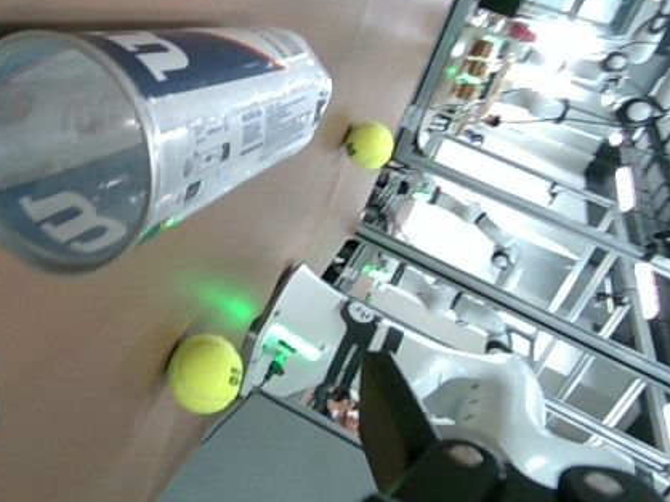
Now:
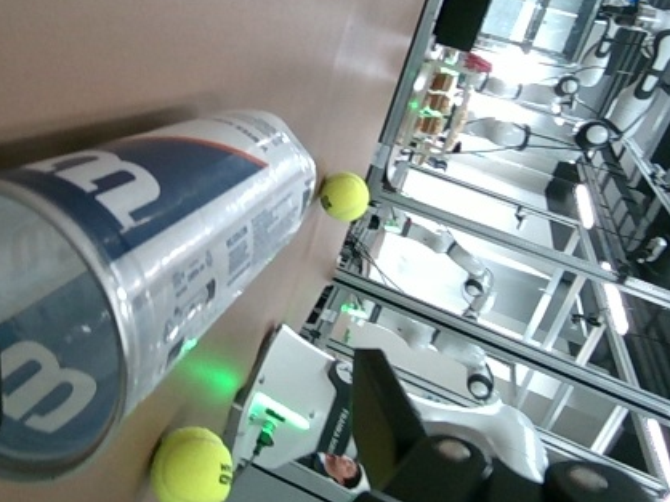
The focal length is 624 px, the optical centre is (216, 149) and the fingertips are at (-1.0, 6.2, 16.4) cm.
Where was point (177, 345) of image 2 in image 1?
[195, 184]
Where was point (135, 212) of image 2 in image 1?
[167, 72]
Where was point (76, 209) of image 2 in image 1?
[121, 60]
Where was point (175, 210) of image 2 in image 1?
[200, 79]
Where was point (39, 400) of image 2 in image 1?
[80, 233]
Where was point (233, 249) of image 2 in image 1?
[247, 124]
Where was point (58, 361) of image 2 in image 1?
[95, 210]
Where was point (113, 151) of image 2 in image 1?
[152, 32]
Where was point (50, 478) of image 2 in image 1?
[76, 273]
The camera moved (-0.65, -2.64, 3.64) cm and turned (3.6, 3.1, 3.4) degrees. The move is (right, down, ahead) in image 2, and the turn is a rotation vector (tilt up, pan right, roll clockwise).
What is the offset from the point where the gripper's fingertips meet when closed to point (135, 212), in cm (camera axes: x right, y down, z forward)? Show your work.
In image 1: (167, 72)
Lens distortion: small
Without the rotation = (167, 72) rotated by (-3.6, -3.1, -3.4) degrees = (130, 115)
Shift in y = 115 − 212 = -97 px
Pixels from centre = 115 − 149 = -34 px
Depth = (focal length × move down − pixels from centre × move ahead) ÷ shift = (624 × (-2.64) − (-34) × 3.64) ÷ (-97) = (-1647.36 − (-123.76)) ÷ (-97) = -1523.6 ÷ (-97) = 15.7 cm
Right of the camera = (x − centre x) × depth ÷ focal length = (135 − 216) × 15.7 ÷ 624 = -2.0 cm
Down from the camera = (y − centre y) × depth ÷ focal length = (212 − 149) × 15.7 ÷ 624 = 1.6 cm
Offset = (right, down, depth) − fingertips = (-2.0, 1.6, 15.7) − (-1.0, 6.2, 16.4) = (-1.0, -4.6, -0.7) cm
Would closing now pinch that exact spot? no
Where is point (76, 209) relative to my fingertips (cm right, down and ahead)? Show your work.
In image 1: (121, 60)
Lens distortion: small
Without the rotation = (121, 60) rotated by (-3.6, -3.1, -3.4) degrees = (83, 106)
Shift in y = 106 − 209 = -103 px
Pixels from centre = 106 − 149 = -43 px
Depth = (focal length × move down − pixels from centre × move ahead) ÷ shift = (624 × (-2.64) − (-43) × 3.64) ÷ (-103) = (-1647.36 − (-156.52)) ÷ (-103) = -1490.84 ÷ (-103) = 14.5 cm
Right of the camera = (x − centre x) × depth ÷ focal length = (76 − 216) × 14.5 ÷ 624 = -3.3 cm
Down from the camera = (y − centre y) × depth ÷ focal length = (209 − 149) × 14.5 ÷ 624 = 1.4 cm
Offset = (right, down, depth) − fingertips = (-3.3, 1.4, 14.5) − (-1.0, 6.2, 16.4) = (-2.3, -4.8, -1.9) cm
Would closing now pinch that exact spot? no
